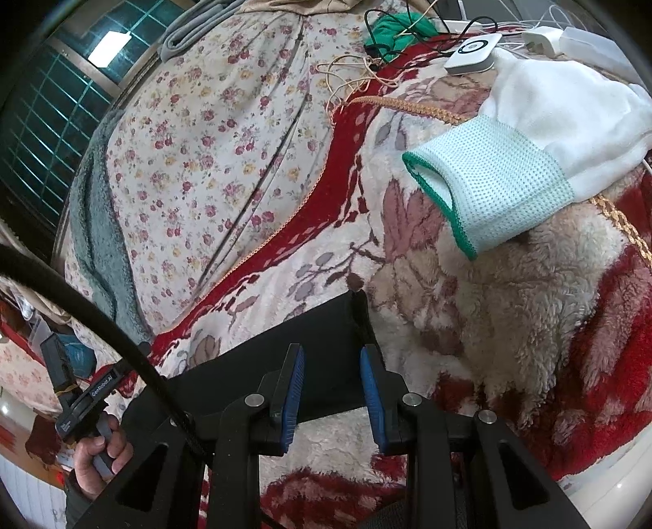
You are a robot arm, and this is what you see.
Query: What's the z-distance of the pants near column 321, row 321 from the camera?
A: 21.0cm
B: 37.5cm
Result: A
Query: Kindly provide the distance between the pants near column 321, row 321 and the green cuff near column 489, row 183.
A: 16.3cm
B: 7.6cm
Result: A
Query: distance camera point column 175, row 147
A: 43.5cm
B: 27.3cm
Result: A
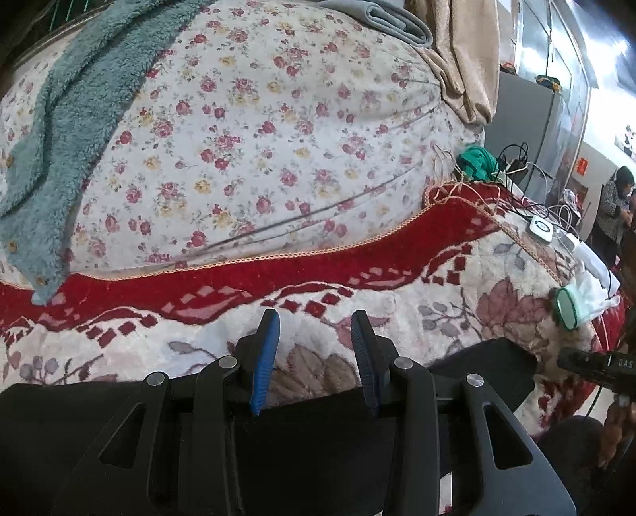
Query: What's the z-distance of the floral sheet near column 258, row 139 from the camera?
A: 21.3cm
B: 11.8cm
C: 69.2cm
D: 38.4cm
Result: D
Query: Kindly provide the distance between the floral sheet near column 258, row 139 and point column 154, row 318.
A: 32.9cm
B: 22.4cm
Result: A
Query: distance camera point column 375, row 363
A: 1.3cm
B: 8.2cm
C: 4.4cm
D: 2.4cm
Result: B
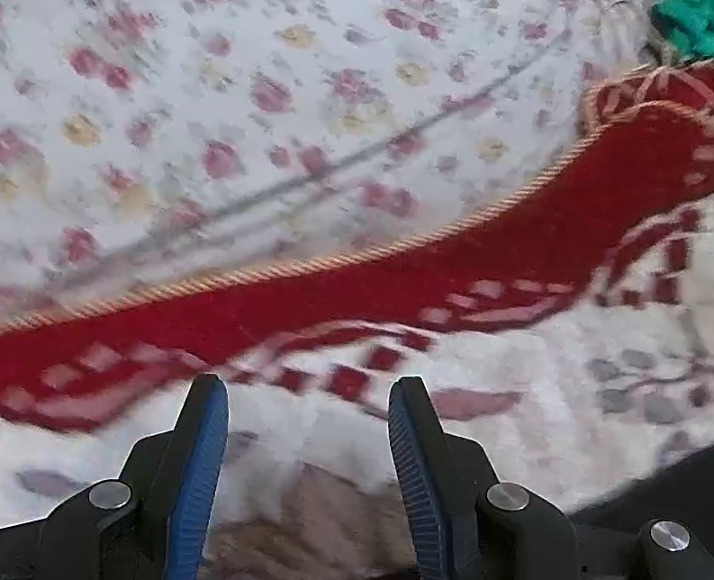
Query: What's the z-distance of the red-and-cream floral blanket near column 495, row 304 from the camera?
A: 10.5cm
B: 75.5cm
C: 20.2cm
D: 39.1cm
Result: D
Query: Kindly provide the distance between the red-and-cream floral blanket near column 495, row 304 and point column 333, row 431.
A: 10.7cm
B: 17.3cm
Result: B
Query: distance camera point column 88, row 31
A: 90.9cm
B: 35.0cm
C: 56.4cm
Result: B
